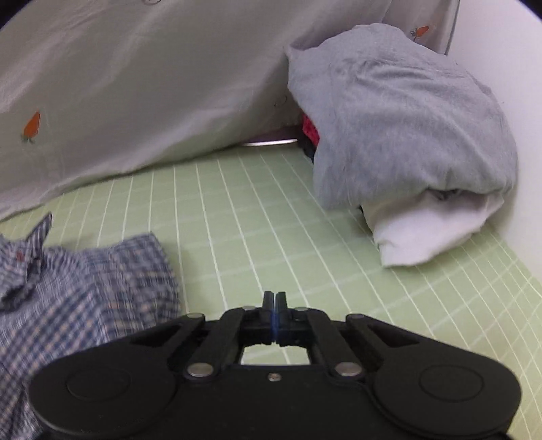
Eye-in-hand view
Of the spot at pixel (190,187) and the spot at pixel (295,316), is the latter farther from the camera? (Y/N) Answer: N
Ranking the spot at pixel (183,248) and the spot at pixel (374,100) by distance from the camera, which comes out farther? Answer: the spot at pixel (183,248)
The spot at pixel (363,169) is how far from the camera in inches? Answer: 8.5 inches
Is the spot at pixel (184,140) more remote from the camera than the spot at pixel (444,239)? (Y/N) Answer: Y
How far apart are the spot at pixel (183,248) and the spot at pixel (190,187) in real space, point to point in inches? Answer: 4.7 inches
